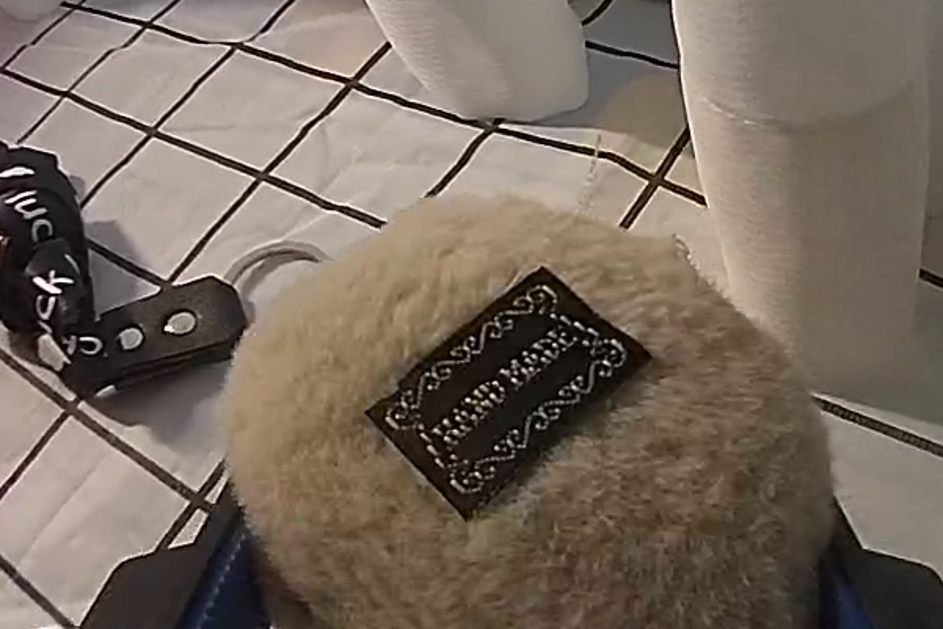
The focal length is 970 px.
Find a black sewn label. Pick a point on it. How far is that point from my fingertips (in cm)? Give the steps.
Where the fingertips would meet: pixel (532, 525), depth ≈ 12.9 cm
Black sewn label: pixel (507, 396), depth ≈ 9.6 cm
Forward = object depth - fingertip depth = 9.6 - 12.9 = -3.3 cm
Right of the fingertips ≈ -0.3 cm
Down from the fingertips ≈ -2.3 cm
Total distance = sqrt(forward^2 + right^2 + down^2) = sqrt((-3.3)^2 + (-0.3)^2 + (-2.3)^2) = 4.0 cm
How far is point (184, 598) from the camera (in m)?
0.087
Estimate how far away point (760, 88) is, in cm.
14.5
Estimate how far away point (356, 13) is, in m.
0.292
